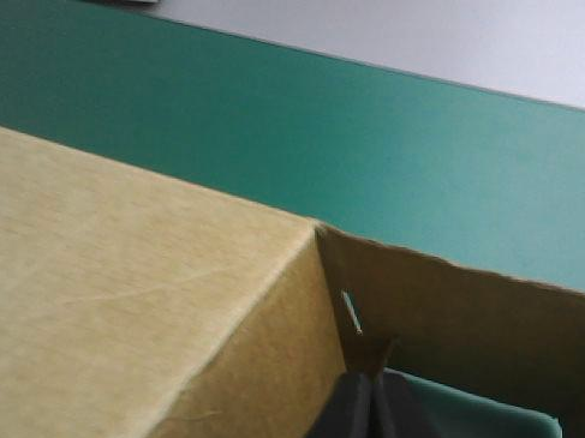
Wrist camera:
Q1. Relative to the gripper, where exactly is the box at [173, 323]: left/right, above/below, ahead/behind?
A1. Left by 5.0 centimeters / up by 0.4 centimeters / forward by 3.4 centimeters

